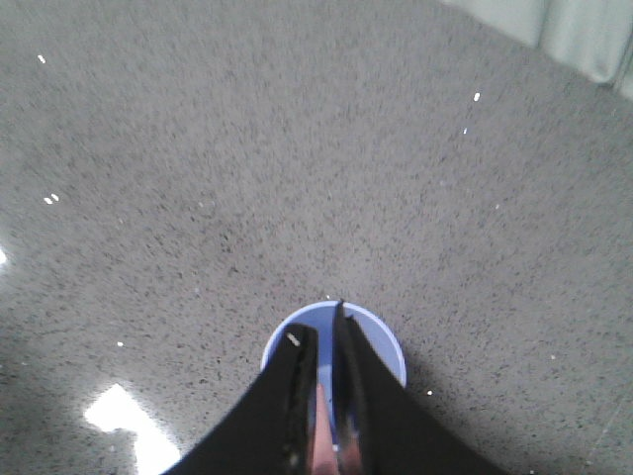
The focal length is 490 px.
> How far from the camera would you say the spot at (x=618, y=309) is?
0.393 m
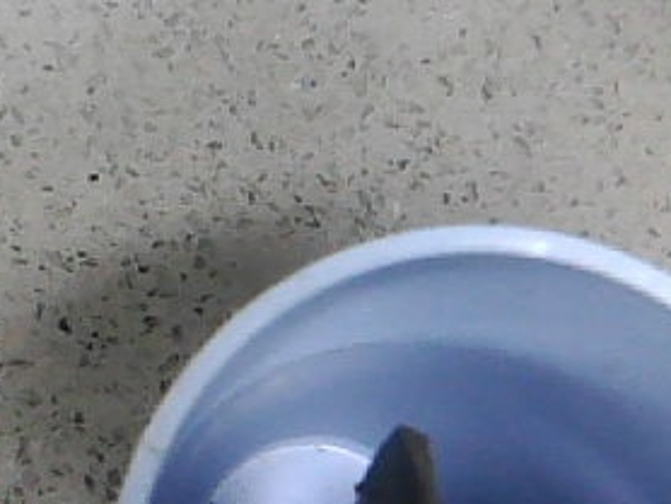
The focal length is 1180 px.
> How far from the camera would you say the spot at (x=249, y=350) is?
0.126 m
